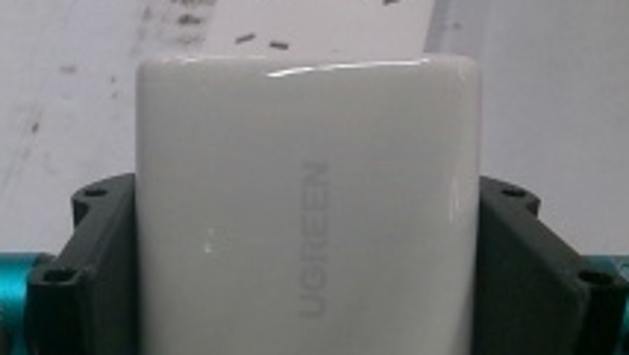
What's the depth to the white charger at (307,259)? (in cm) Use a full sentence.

The estimated depth of the white charger at (307,259) from the camera is 9.4 cm.

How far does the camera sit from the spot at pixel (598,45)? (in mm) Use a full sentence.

The camera is separated from the spot at pixel (598,45) by 284 mm.

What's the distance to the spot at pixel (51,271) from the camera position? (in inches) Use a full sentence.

The distance from the camera to the spot at pixel (51,271) is 3.0 in.

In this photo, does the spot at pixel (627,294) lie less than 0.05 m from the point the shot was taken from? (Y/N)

N.

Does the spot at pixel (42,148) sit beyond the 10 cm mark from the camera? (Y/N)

Y.

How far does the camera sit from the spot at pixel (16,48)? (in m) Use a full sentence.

The camera is separated from the spot at pixel (16,48) by 0.296 m.

